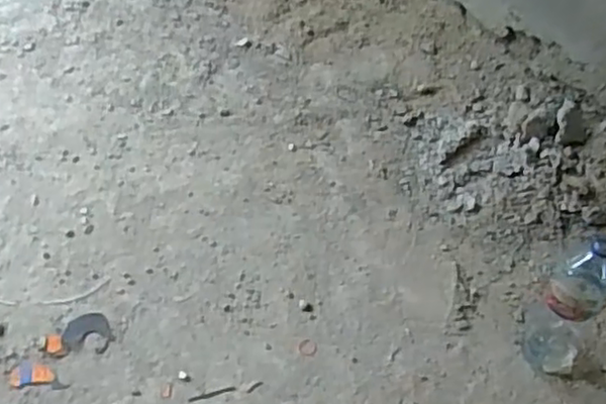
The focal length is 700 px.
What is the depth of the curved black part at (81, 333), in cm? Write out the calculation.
Edge pixels: (61, 336), (114, 336)
Physical size ≈ 9.1 cm
Apparent size = 114 − 61 = 53 px
Distance = focal length × physical size ÷ apparent size = 700 × 9.1 ÷ 53 = 120.2 cm
